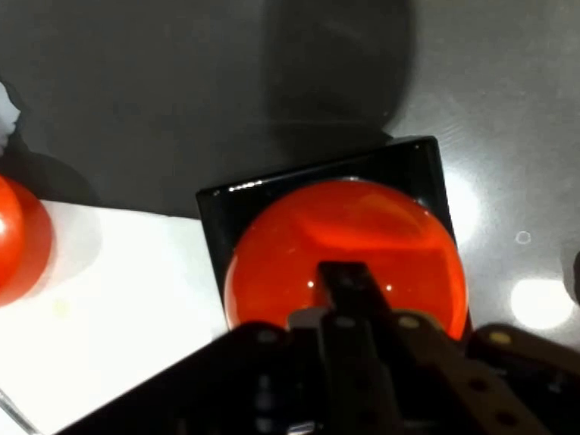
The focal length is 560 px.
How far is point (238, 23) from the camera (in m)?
0.277
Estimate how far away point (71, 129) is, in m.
0.293
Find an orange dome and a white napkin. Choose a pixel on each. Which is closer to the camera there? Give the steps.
Orange dome: at (346, 220), depth: about 19.2 cm
White napkin: at (120, 311), depth: about 30.6 cm
Comparison: 19.2 < 30.6
Closer: orange dome
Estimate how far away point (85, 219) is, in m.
0.299
